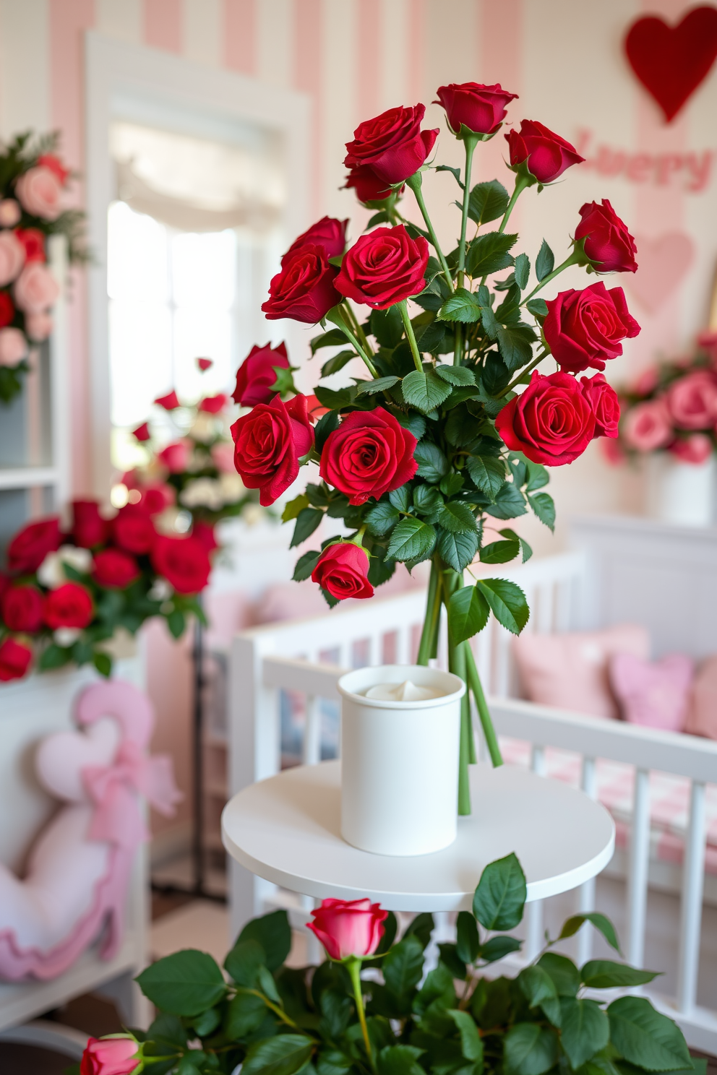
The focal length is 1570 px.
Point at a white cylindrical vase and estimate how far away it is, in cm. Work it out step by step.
Pixel: (399, 761)
Edges: (399, 854), (401, 665)
Size in the image = sqrt((401 - 399)**2 + (854 - 665)**2) = 189 px
Real size ~ 15.3 cm
Distance from the camera = focal length * real size / size in the image = 1570 * 15.3 / 189 = 127.1 cm
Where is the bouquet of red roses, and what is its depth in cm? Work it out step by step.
Pixel: (436, 373)
Edges: (463, 808), (480, 88)
Size in the image = sqrt((480 - 463)**2 + (808 - 88)**2) = 720 px
Real size ~ 56.9 cm
Distance from the camera = focal length * real size / size in the image = 1570 * 56.9 / 720 = 124.1 cm
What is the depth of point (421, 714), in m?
1.254
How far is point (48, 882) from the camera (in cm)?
182.4
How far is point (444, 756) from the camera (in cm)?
126.8
